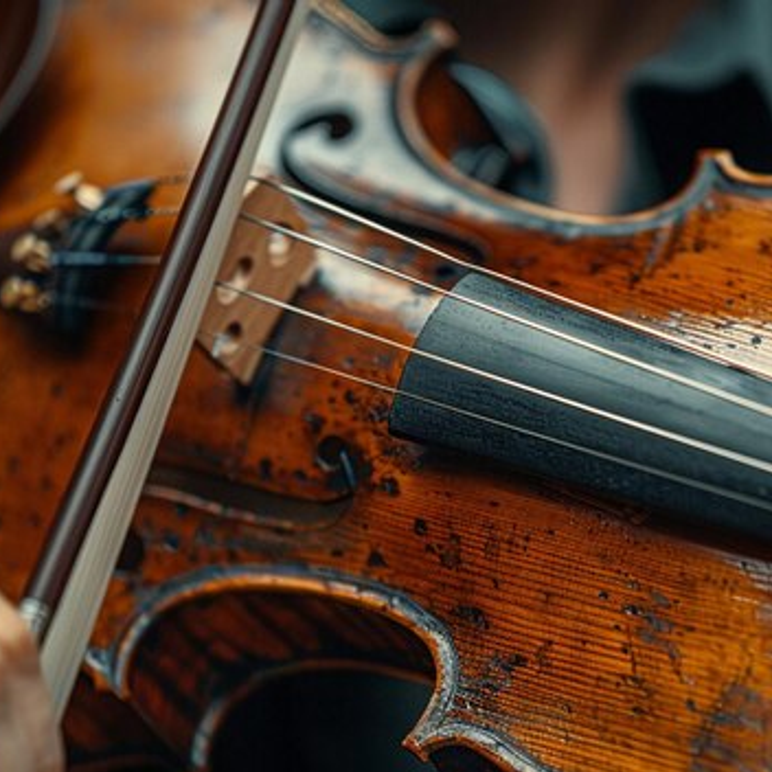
How long is the violin bridge physically, in centimetres? Use a full sentence.
Answer: Measured along its longest side, the violin bridge is about 3.8 centimeters.
What's the camera's distance to the violin bridge, in centimetres? Use a full sentence.
Answer: In this image, the depth of the violin bridge is roughly 39.1 centimeters.
